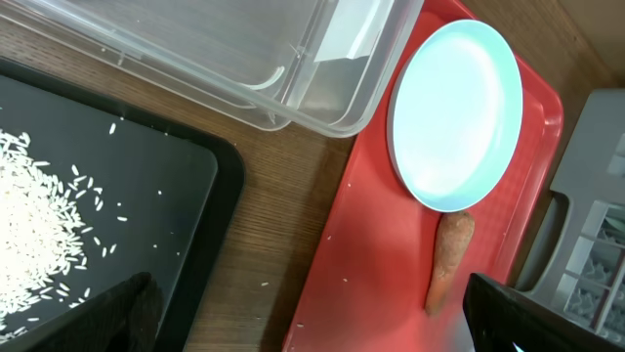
1. Tell me the distance from the viewpoint to the red tray at pixel (380,255). (in cm) Answer in a sentence.
The camera sees the red tray at pixel (380,255) at a depth of 32 cm.
2. How far does the point at (278,254) sit from the plate at pixel (454,111) (cm)? Answer in a sentence.
From the plate at pixel (454,111) to the point at (278,254) it is 23 cm.
3. What's the z-distance of the orange carrot at pixel (448,259) from the camera (cm)? Answer in a sentence.
Measured from the camera, the orange carrot at pixel (448,259) is 34 cm away.
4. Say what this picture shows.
A gripper's view of a brown wood-grain surface with white rice-like grains on a black tray, a clear plastic container, and a red tray holding a pale blue oval dish and a carrot-like object.
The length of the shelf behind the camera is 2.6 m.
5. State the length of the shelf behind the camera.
The shelf behind the camera is 2.6 m long.
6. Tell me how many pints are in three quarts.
There are six pints in three quarts.
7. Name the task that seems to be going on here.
Possibly handling or sorting food items
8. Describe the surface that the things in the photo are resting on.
They are resting on a brown surface with a wood grain.
